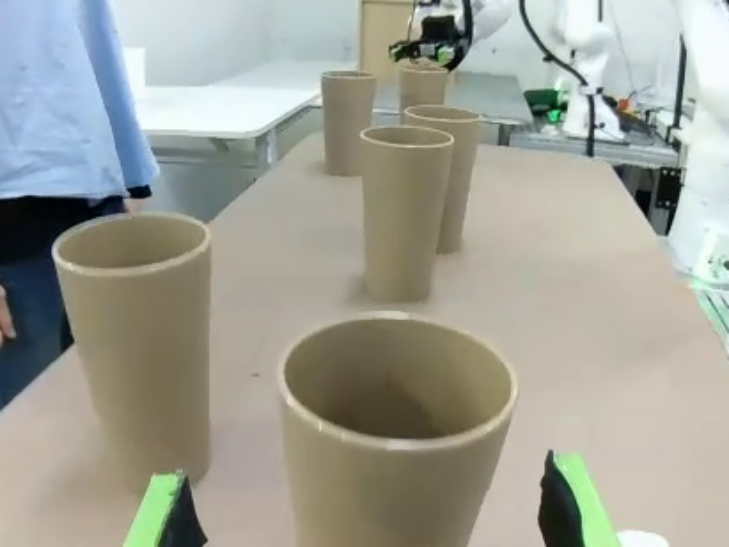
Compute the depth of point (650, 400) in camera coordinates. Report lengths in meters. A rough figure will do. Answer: 0.49 m
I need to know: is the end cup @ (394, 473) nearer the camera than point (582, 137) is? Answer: yes
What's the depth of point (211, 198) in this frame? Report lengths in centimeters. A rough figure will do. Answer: 251 cm
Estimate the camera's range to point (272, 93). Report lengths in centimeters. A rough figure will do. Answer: 176 cm
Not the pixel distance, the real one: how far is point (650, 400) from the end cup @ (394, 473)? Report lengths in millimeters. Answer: 375 mm
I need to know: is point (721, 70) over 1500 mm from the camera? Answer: no
